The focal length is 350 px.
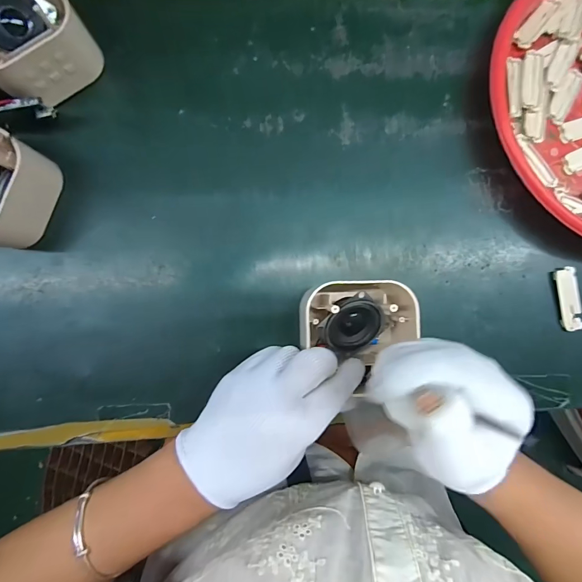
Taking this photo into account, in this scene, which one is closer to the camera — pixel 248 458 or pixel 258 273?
pixel 248 458

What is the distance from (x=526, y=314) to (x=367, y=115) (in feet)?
0.81

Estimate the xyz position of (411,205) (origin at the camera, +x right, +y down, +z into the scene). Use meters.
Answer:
(0.117, -0.083, 0.337)

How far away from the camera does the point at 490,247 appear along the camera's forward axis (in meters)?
0.34

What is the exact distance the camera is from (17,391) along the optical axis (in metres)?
0.31

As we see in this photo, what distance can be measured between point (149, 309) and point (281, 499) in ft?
0.68

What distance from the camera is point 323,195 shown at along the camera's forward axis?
1.090 feet

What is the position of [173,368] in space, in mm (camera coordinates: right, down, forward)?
(-104, 68, 317)

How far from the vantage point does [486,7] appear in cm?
34.0

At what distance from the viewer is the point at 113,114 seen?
314mm

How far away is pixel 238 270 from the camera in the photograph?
325mm

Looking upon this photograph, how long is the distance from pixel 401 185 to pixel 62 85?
0.32 metres

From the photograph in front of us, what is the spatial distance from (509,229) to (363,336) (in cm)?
18.7

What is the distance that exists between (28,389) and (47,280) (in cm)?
9.5

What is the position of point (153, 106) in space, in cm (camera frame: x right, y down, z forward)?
(-12.7, -17.2, 31.5)

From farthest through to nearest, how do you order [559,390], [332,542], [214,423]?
[559,390]
[214,423]
[332,542]

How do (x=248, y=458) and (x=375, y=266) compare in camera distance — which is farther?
(x=375, y=266)

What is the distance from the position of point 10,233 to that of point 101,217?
6.8 centimetres

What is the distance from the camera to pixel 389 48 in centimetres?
33.4

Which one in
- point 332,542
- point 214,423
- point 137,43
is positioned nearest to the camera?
point 332,542

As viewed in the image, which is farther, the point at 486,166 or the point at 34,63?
the point at 486,166

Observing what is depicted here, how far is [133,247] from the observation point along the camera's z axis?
0.32 m

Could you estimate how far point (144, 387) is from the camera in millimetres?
317
